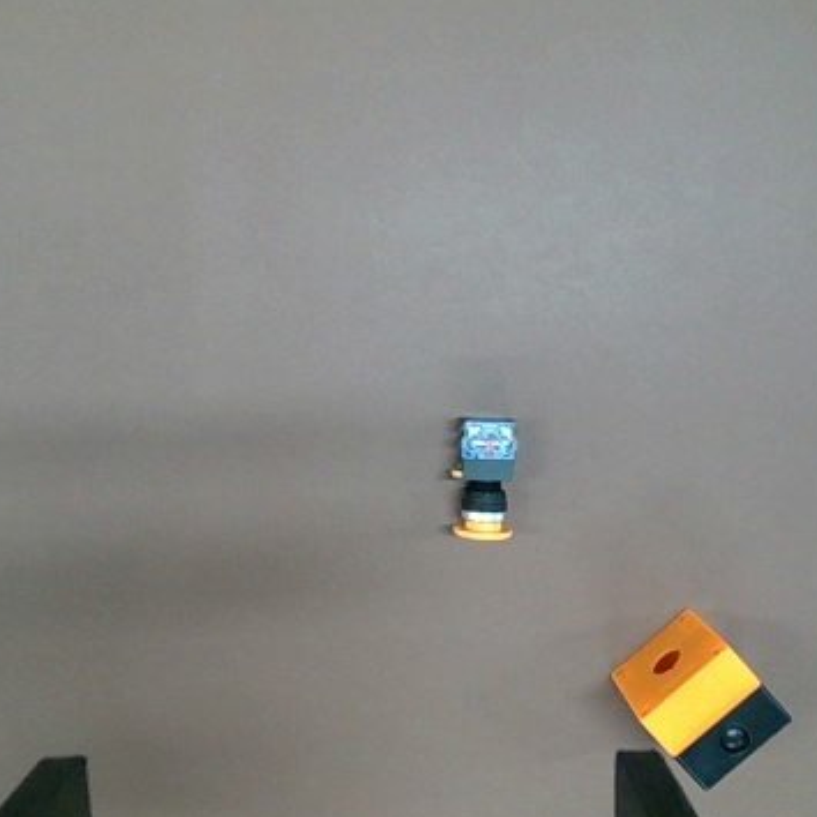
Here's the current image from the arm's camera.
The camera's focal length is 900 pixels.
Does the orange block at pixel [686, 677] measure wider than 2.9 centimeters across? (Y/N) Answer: Y
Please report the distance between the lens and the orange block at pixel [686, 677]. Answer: around 54.7 centimeters
